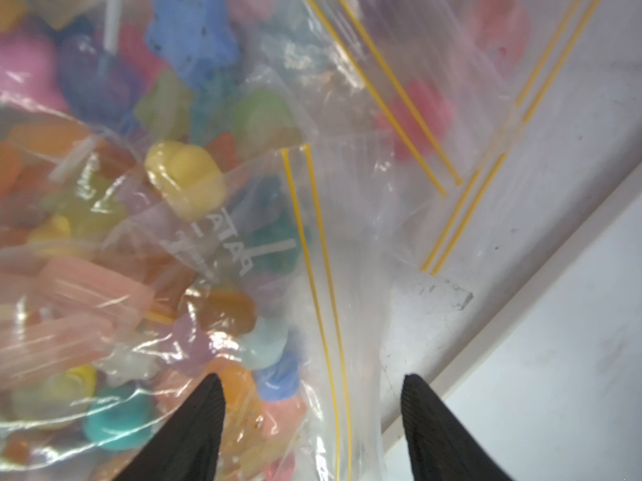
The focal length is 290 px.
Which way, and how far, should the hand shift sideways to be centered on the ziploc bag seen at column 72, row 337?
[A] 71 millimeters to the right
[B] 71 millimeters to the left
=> B
